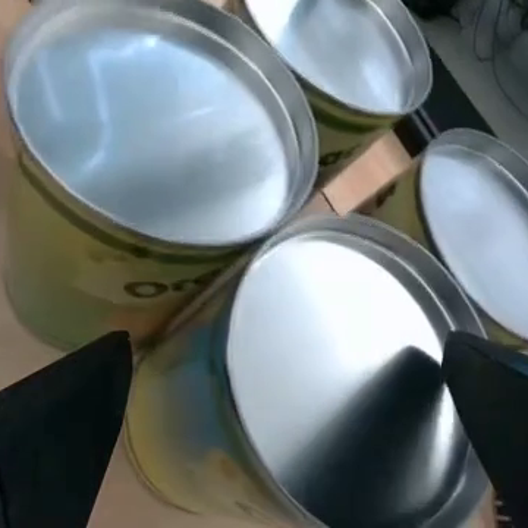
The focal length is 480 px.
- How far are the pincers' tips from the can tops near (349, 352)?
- 1.6 cm away.
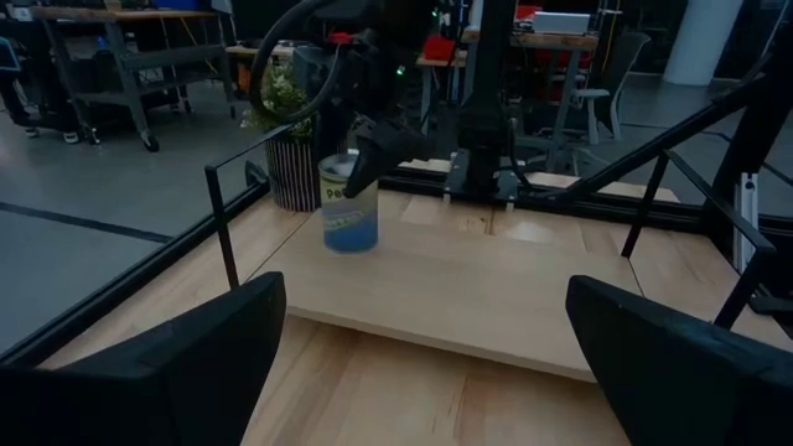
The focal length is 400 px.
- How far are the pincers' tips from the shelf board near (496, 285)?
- 33.4 cm away.
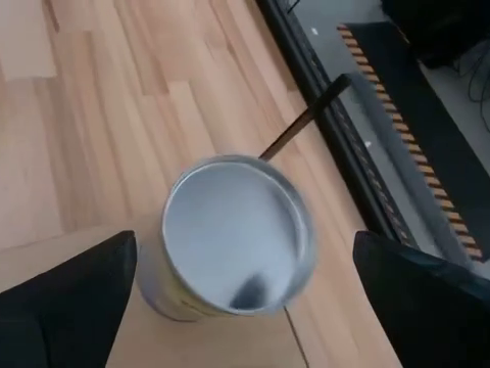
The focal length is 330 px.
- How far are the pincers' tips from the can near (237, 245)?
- 2.6 cm away.
